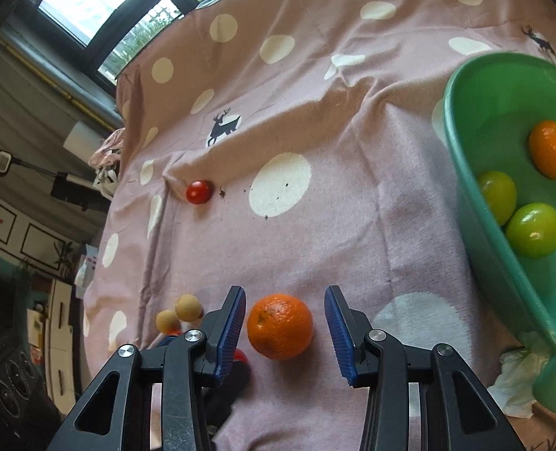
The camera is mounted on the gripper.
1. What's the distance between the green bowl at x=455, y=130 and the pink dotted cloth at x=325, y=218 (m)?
A string stretched from the green bowl at x=455, y=130 to the pink dotted cloth at x=325, y=218 would measure 0.118 m.
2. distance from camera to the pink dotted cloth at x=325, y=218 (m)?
The pink dotted cloth at x=325, y=218 lies at roughly 0.177 m from the camera.
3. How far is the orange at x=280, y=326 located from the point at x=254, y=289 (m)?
The 3D distance between the orange at x=280, y=326 and the point at x=254, y=289 comes to 0.066 m.
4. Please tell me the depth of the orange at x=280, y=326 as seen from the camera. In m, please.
Along the camera's viewing axis, the orange at x=280, y=326 is 0.121 m out.
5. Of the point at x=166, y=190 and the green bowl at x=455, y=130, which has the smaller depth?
In this photo, of the point at x=166, y=190 and the green bowl at x=455, y=130, the one closer to the camera is the green bowl at x=455, y=130.
